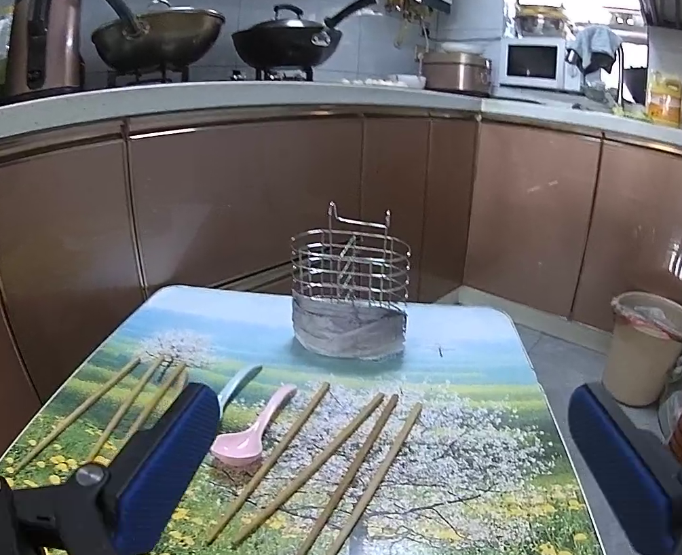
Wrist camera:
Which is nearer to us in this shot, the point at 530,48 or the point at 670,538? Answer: The point at 670,538.
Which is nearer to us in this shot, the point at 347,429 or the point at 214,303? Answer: The point at 347,429.
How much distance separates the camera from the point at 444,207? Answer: About 133.5 cm.
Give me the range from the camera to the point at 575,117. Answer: About 108.6 cm.
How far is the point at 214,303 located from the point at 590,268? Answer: About 116.2 cm.
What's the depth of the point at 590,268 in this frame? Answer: About 120.1 cm.
